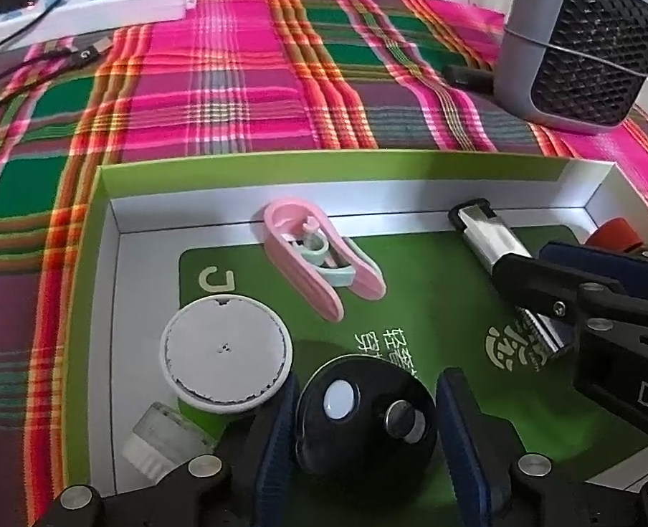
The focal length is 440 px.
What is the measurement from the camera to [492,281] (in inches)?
6.25

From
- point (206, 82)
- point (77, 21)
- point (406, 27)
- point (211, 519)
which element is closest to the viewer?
point (211, 519)

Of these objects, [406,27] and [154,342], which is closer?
[154,342]

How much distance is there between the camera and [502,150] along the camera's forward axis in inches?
9.50

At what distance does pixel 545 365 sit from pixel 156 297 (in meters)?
0.146

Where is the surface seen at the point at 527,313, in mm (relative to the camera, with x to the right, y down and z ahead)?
(78, 19, 157)

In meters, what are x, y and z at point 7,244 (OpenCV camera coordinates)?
(-0.135, -0.008, 0.152)

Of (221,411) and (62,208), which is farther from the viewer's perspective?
(62,208)

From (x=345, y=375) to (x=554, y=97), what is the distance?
230 millimetres

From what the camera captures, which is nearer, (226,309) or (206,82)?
(226,309)

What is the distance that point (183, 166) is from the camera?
14.7cm

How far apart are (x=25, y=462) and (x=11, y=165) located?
0.482 ft

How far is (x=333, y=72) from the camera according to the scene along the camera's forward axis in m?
0.265

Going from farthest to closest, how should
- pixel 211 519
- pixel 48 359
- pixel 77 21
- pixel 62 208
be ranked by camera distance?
pixel 77 21 → pixel 62 208 → pixel 48 359 → pixel 211 519

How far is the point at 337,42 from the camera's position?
0.299 meters

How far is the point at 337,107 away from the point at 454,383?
0.176m

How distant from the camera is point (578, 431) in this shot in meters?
0.134

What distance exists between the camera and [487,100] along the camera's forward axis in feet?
0.867

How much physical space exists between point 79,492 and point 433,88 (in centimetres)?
27.5

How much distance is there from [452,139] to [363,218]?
0.313 ft

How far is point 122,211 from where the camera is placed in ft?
0.504

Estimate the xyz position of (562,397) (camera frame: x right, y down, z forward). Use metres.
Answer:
(0.088, 0.051, 0.143)

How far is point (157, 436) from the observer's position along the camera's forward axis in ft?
0.312
